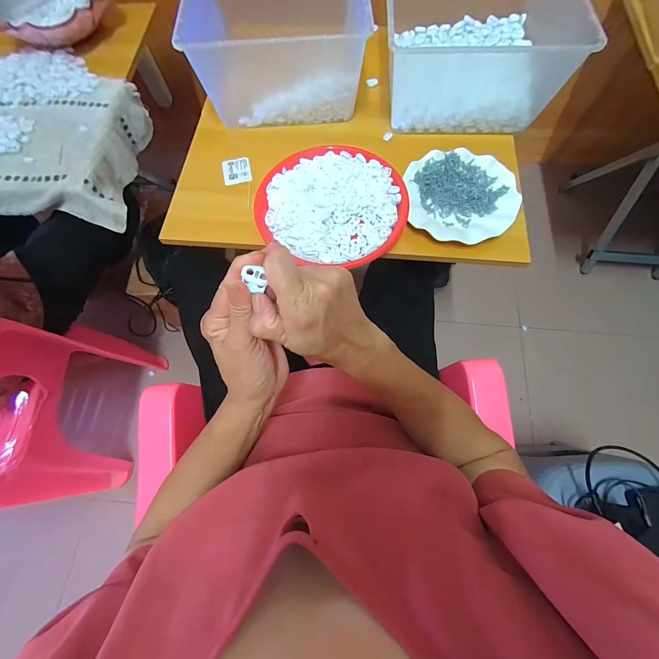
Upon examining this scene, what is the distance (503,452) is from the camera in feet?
1.000

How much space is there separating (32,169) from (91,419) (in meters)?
0.663

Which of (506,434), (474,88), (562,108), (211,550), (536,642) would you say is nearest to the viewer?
(536,642)

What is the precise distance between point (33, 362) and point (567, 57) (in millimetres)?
988

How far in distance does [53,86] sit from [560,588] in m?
1.019

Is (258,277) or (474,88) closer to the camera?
(258,277)

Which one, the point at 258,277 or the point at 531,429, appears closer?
the point at 258,277

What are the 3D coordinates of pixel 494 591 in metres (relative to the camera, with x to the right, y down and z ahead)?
(0.094, 0.150, 0.173)

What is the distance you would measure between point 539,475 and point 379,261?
1.637 feet

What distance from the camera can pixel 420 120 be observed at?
1.737 feet

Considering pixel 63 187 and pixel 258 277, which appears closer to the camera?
pixel 258 277

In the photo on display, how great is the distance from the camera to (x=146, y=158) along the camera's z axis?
1037mm

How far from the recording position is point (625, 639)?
13.8cm

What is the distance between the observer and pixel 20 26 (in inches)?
22.70

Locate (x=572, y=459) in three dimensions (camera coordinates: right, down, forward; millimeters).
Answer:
(430, 229, 534)

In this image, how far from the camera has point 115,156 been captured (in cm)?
59.3

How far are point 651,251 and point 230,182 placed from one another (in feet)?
4.095

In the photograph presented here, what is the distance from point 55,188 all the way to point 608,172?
1348 millimetres

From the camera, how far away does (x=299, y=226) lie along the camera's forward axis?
0.461m

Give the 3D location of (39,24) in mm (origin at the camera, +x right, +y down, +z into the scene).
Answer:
(-561, -589, 584)

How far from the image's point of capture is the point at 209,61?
1.599 feet

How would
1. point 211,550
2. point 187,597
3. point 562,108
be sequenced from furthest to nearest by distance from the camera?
1. point 562,108
2. point 211,550
3. point 187,597

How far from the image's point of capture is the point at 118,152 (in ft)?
1.968
